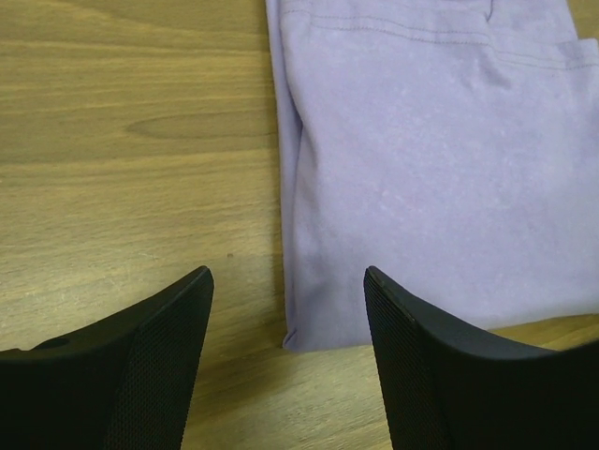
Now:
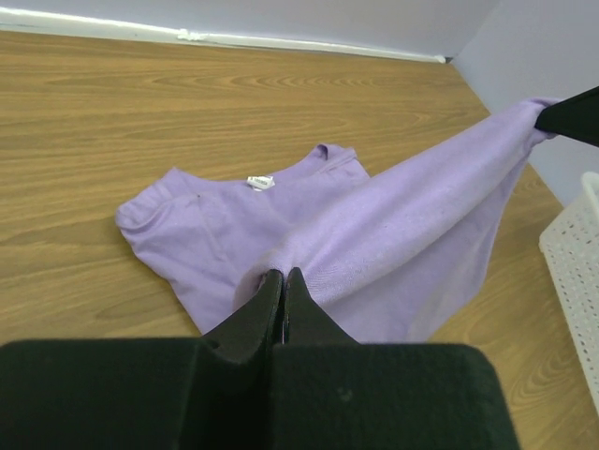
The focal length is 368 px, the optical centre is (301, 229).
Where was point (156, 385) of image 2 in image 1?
on the gripper
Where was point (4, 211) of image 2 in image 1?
out of view
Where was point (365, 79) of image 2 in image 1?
out of view
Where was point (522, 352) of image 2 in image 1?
out of view
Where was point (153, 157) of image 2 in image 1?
out of view
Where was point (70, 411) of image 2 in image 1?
on the gripper
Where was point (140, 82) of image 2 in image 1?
out of view
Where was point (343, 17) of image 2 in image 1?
out of view
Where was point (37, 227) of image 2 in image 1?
out of view
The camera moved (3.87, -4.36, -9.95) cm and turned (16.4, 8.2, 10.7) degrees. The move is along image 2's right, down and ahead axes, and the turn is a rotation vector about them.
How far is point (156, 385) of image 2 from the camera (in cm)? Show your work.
Match in image 1: it moves with the camera, so can't triangulate
Depth by eye ≈ 3.1 cm
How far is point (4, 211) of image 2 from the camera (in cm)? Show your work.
Match in image 1: out of view, so can't triangulate
Depth by eye ≈ 27.2 cm
